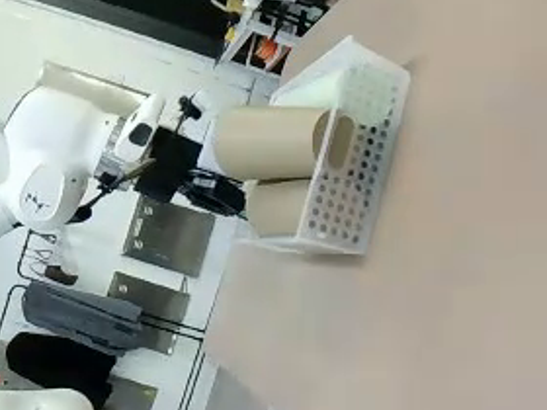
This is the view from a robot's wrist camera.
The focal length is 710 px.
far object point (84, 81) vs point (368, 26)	Point (84, 81)
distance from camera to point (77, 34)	419 centimetres
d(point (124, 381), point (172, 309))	52 centimetres
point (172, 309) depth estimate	414 centimetres
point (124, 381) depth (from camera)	401 centimetres
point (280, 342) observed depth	84 centimetres
